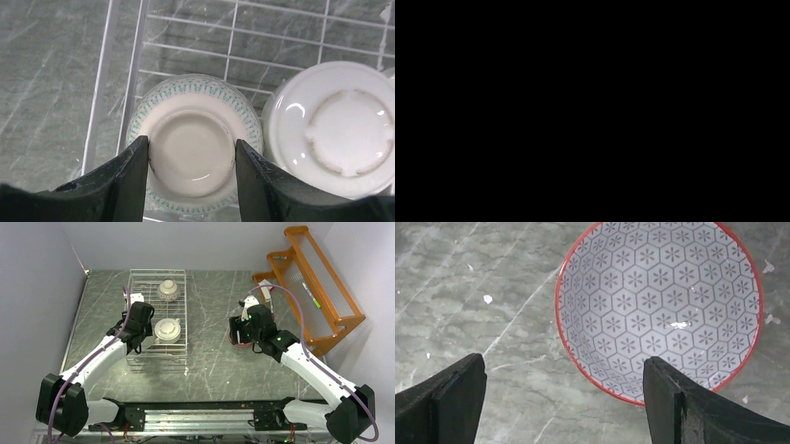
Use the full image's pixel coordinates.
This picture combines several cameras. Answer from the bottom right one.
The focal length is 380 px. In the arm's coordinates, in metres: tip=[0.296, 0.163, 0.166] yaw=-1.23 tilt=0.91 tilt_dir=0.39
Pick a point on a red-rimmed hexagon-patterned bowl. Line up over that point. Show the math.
Red-rimmed hexagon-patterned bowl: at (659, 303)
Where the gripper would land: (580, 349)
Offset right in the picture ≈ 0.050 m
Offset up in the picture ≈ 0.029 m
Picture right, in the arm's axes = (cos(yaw), sin(yaw)) = (cos(-1.23), sin(-1.23)) = (0.334, -0.942)
Picture up, in the arm's axes = (-sin(yaw), cos(yaw)) = (0.942, 0.334)
Move = offset right × picture right + offset up × picture up = 0.050 × (0.334, -0.942) + 0.029 × (0.942, 0.334) = (0.044, -0.037) m
Goal = tip + move = (0.296, 0.163) + (0.044, -0.037) = (0.340, 0.126) m
Length of the move = √(0.044² + (-0.037)²) = 0.057 m
Lined up to begin with (within 0.02 m)? 0.057 ≥ 0.02, so no
